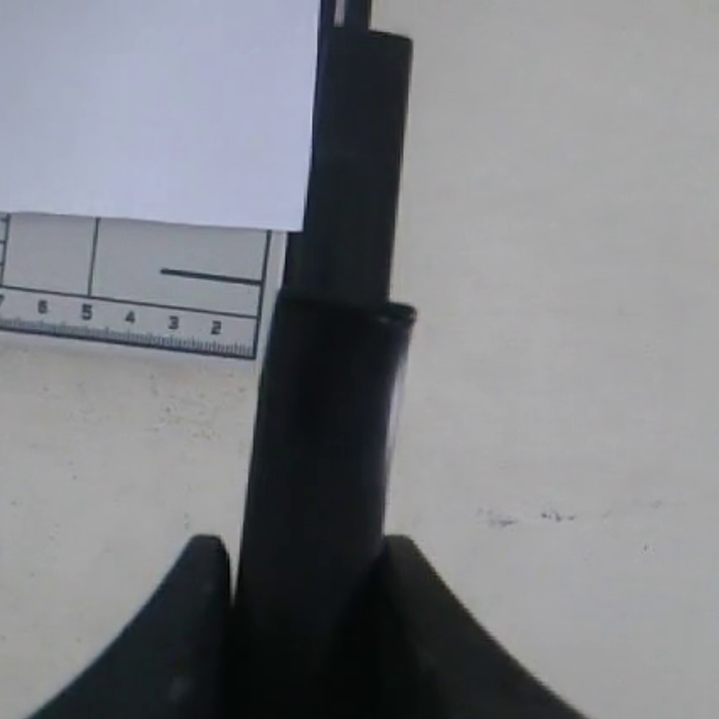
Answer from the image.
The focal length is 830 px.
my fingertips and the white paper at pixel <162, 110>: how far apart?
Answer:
0.122 meters.
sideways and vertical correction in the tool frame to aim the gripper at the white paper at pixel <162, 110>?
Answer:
Left 0.031 meters; up 0.061 meters.
